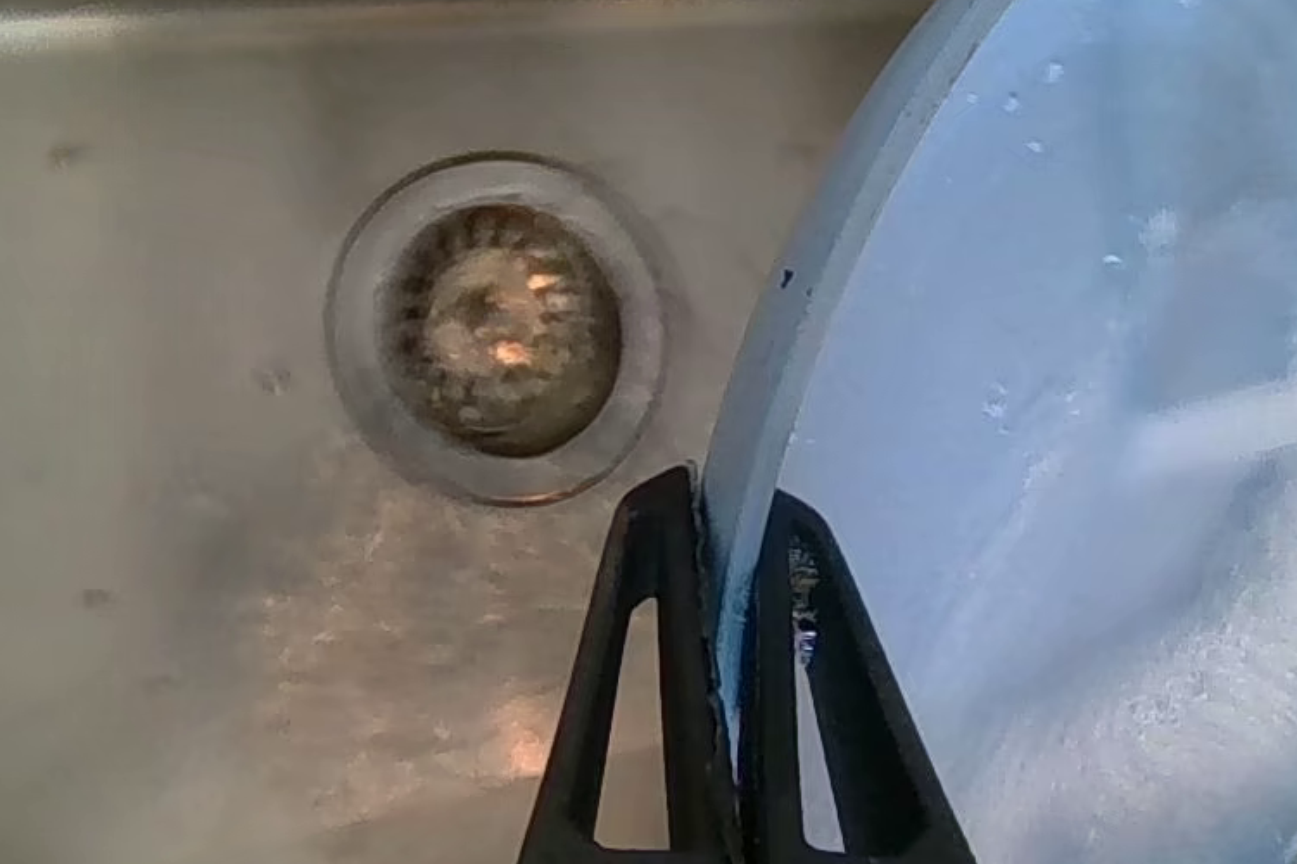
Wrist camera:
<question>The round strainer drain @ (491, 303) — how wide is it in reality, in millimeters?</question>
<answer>107 millimeters</answer>
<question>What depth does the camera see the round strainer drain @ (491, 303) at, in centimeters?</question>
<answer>35.0 centimeters</answer>
